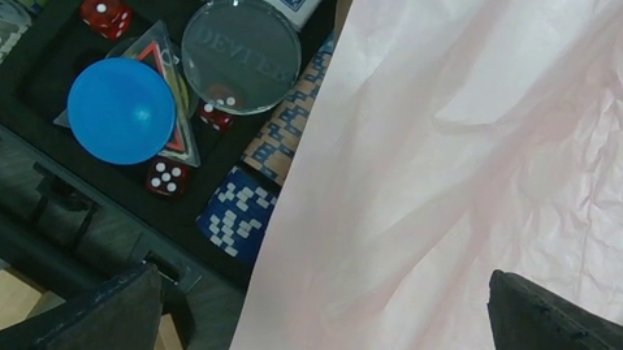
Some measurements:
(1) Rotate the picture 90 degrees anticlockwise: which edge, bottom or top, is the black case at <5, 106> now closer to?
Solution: bottom
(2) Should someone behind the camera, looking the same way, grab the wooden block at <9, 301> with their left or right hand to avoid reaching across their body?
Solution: left
